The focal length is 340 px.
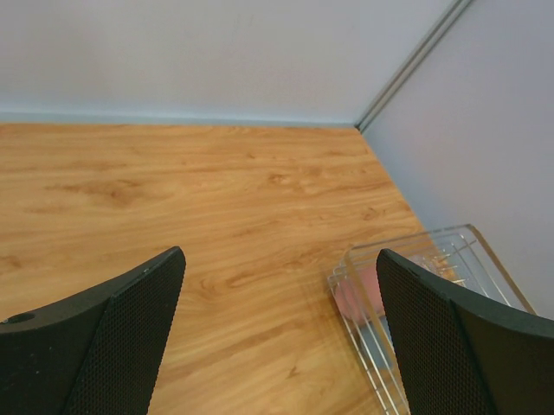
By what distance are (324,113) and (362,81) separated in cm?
12.4

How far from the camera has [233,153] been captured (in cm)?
69.9

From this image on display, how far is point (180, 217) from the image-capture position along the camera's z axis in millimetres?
558

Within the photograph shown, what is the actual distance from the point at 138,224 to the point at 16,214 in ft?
0.503

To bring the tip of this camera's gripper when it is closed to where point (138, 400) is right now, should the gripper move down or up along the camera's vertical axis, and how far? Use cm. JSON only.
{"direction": "down", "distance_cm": 3.8}

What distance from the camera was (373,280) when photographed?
0.512 m

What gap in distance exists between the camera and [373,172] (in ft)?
2.924

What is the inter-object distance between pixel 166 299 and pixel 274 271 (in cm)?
46.3

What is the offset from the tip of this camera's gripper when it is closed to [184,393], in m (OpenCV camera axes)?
(-0.122, 0.210, 0.270)

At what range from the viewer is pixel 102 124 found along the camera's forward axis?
593 millimetres

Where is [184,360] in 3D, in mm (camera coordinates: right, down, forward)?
(-129, 197, 440)

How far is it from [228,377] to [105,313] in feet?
1.381

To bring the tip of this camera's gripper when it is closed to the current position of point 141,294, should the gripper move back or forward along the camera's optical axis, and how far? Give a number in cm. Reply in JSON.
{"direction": "back", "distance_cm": 4.6}

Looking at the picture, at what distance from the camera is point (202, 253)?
539mm

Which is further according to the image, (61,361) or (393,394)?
(393,394)

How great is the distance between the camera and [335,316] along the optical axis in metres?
0.583

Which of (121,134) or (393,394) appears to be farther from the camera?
(121,134)

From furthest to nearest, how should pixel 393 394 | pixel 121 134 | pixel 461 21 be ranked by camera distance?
pixel 461 21
pixel 121 134
pixel 393 394

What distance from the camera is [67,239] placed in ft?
1.506

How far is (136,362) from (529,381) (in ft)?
0.321

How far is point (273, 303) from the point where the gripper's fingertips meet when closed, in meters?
0.417

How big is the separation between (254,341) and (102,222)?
28.4cm

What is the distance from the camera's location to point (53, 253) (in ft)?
1.448

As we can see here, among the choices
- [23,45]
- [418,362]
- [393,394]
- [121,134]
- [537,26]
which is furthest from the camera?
[537,26]

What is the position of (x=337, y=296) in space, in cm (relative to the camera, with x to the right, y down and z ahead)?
(9.2, 14.6, 57.1)

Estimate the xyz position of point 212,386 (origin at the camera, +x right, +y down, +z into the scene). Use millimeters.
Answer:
(-92, 230, 437)

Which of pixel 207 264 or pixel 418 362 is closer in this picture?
pixel 418 362
